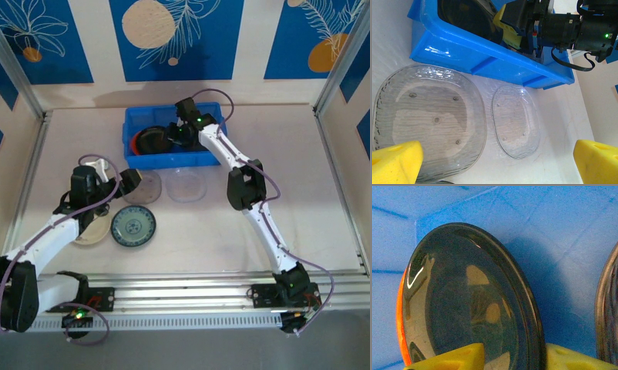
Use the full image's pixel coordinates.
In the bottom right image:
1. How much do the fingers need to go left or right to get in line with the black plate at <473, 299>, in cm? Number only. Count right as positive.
-2.8
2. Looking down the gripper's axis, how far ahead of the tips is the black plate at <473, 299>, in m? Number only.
0.035
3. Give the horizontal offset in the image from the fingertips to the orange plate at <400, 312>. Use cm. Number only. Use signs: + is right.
-10.3
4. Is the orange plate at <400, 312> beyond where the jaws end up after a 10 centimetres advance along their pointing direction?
no
